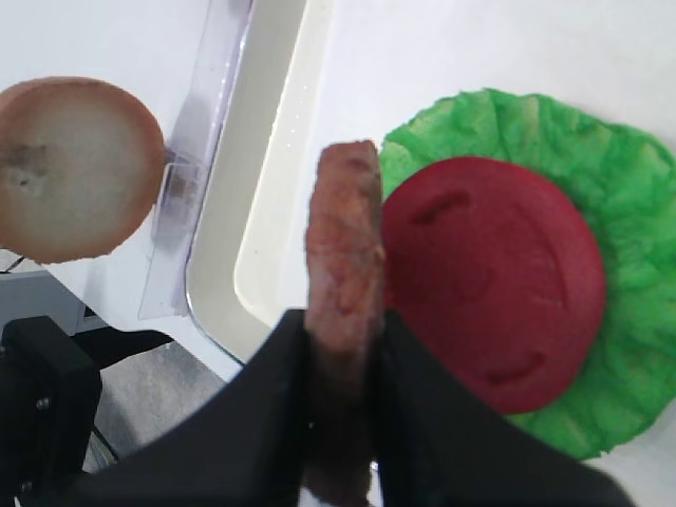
The spot at column 320, row 53 appears at a camera distance of 9.4 inches.
The spot at column 246, row 258 appears at a camera distance of 10.7 inches.
The depth of the spot at column 375, row 77 is 8.7 inches.
The camera is separated from the spot at column 151, row 307 by 11.1 inches.
From the lens, the spot at column 590, row 232 is about 5.9 inches away.
The range from the camera to the spot at column 165, row 242 is 11.0 inches.
The depth at the spot at column 421, row 375 is 3.4 inches.
